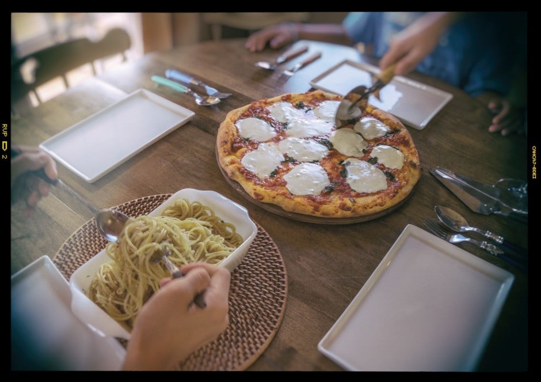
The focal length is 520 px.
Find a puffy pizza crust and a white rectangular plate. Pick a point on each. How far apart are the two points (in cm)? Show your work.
Puffy pizza crust: pixel (332, 166), depth ~ 95.2 cm
White rectangular plate: pixel (419, 309), depth ~ 75.5 cm
Offset across the image ~ 23.9 cm
Depth offset = 95.2 - 75.5 = 19.7 cm
Total distance = sqrt(offset across the image**2 + depth offset**2) = sqrt(23.9**2 + 19.7**2) = 31.0 cm
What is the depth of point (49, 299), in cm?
72.5
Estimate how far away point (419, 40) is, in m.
0.964
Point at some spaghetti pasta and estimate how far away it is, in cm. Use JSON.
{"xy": [148, 248], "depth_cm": 72.7}
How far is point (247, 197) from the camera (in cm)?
89.0
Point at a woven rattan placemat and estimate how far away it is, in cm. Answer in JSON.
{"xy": [244, 292], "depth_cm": 75.9}
